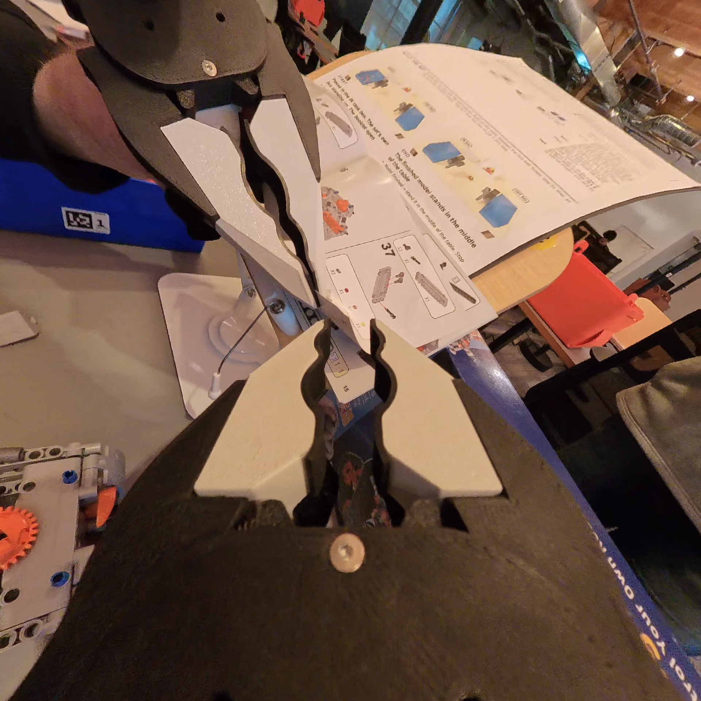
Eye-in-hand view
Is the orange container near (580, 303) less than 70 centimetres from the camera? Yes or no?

no

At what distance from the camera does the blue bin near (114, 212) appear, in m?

Somewhere near 0.348 metres.

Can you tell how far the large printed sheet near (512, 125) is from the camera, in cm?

Approximately 27.2 centimetres.

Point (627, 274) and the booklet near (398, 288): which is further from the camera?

Point (627, 274) lies farther out.

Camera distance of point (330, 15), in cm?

The depth is 446.4 centimetres.

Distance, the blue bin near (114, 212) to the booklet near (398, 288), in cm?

Close to 36.0 centimetres.

